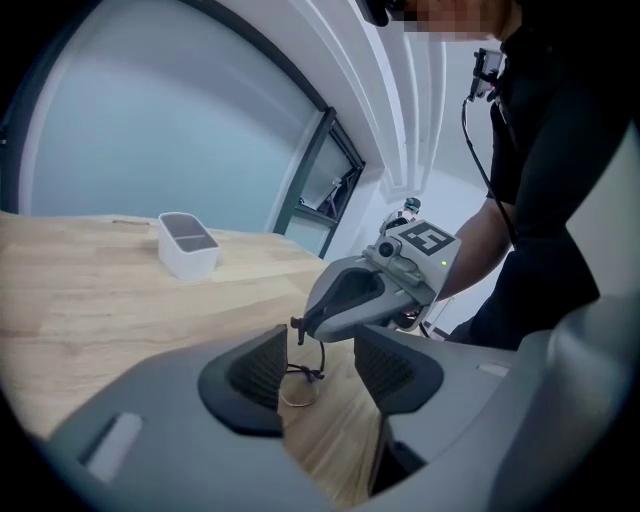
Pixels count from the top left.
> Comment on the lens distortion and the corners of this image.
It has strong fisheye distortion, with curved lines and dark corners.
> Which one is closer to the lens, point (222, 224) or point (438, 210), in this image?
point (222, 224)
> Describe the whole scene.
A light wooden table holds a white divided container, with a gripper in the foreground and a second grey gripper reaching in beside a dark cable. A person dressed in black stands at the right with a small device on the chest. Behind the table are a large pale panel with a dark frame and white walls, and another person is partly visible in the background.
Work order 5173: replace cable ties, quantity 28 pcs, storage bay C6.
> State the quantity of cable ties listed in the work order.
28 pcs
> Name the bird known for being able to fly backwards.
The hummingbird
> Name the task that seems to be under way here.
Handling a thin cable with grippers
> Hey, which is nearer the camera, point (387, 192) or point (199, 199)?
point (199, 199)
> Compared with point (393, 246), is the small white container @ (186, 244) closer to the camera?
no
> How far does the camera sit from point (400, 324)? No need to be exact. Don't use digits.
one hundred fifty-three millimetres
